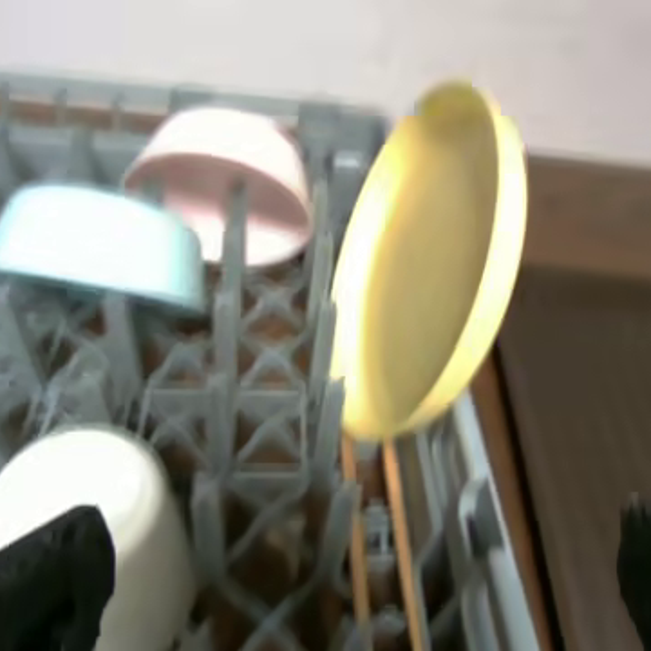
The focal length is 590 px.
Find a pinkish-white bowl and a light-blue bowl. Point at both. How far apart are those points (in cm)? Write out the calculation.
Pinkish-white bowl: at (214, 147), depth ≈ 32.3 cm
Light-blue bowl: at (80, 235), depth ≈ 27.3 cm
Gap in the image plane ≈ 7.5 cm
Depth gap = 32.3 − 27.3 = 5.0 cm
Distance = √(gap in the image plane² + depth gap²) = √(7.5² + 5.0²) = 9.0 cm
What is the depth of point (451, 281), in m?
0.293
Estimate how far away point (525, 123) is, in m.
0.634
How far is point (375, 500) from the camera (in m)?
0.324
